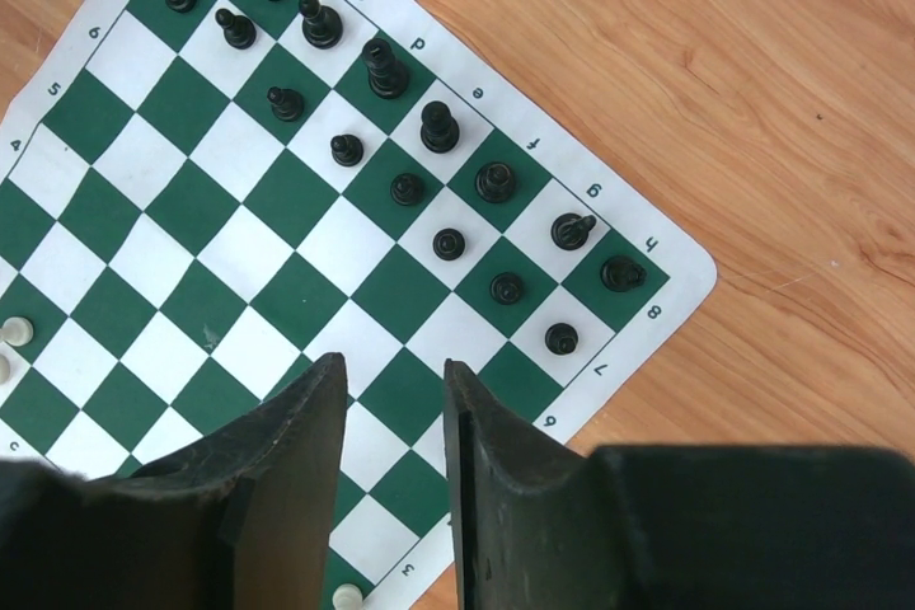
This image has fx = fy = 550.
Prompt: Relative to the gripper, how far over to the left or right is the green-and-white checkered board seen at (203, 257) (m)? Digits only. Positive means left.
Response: 0.104

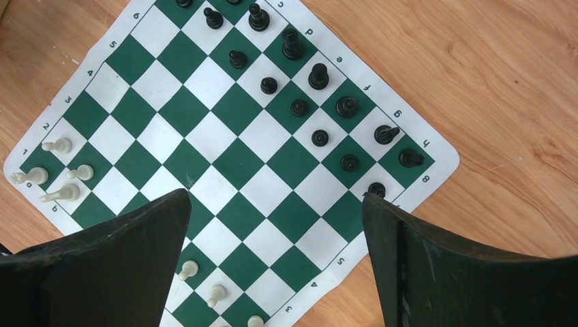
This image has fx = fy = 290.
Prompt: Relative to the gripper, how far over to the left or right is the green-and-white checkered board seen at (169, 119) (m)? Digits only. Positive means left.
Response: 0.109

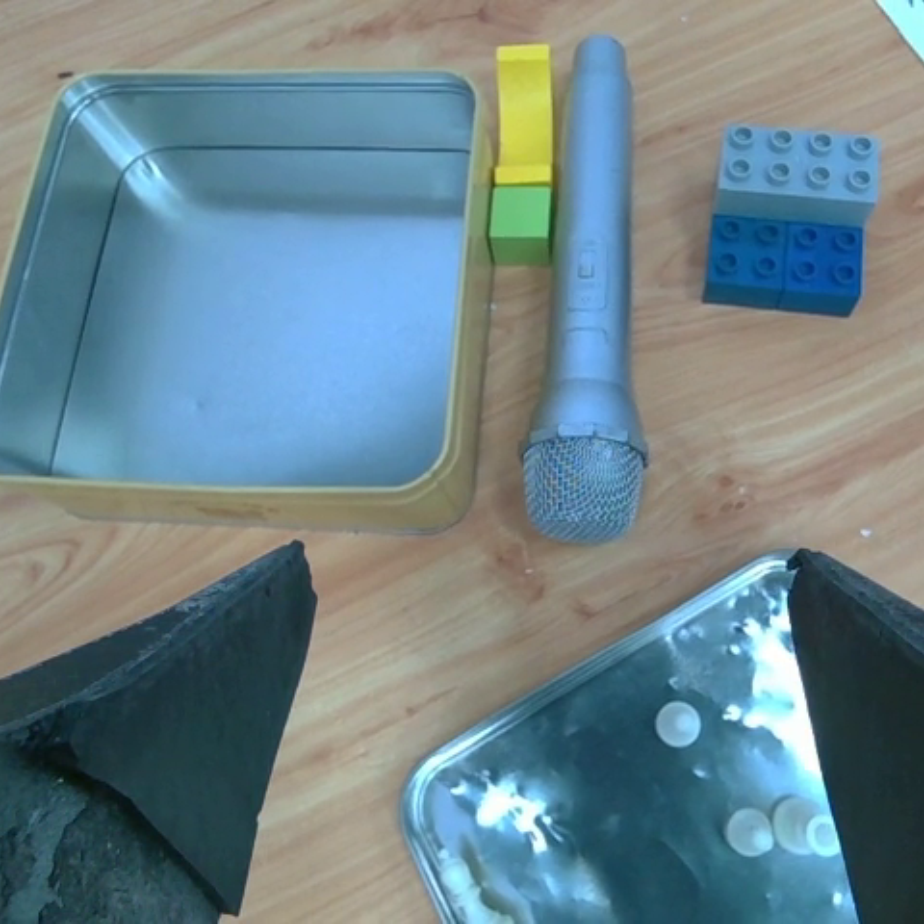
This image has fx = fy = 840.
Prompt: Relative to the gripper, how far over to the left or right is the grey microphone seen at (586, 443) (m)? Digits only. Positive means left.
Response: -0.011

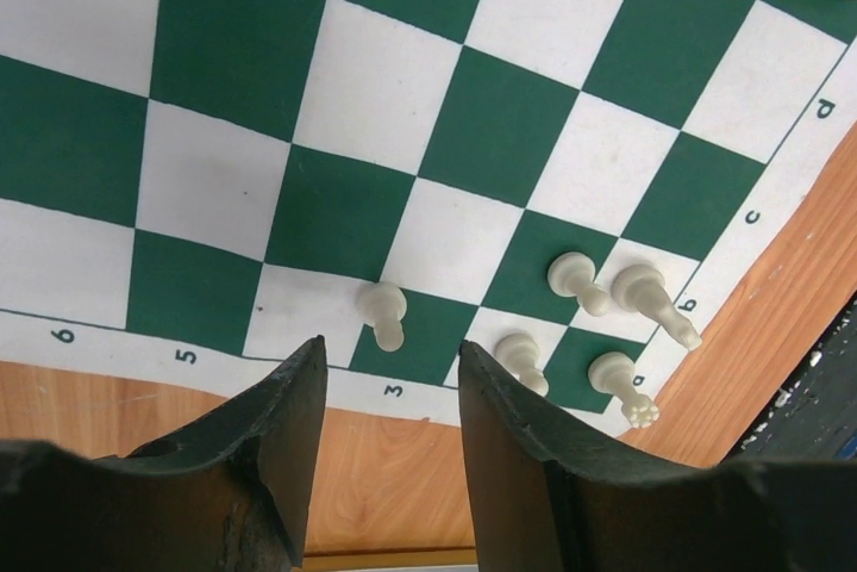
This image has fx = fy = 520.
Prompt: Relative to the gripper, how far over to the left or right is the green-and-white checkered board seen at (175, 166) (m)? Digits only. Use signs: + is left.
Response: 0.059

